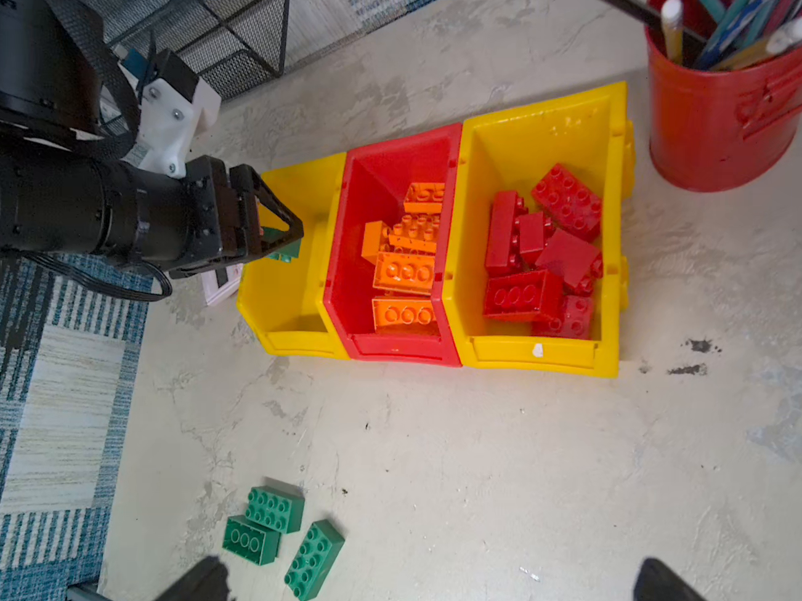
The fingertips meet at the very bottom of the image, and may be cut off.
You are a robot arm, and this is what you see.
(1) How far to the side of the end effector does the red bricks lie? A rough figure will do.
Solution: Right 7 centimetres.
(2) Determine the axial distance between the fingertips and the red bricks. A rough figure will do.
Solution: ~25 centimetres.
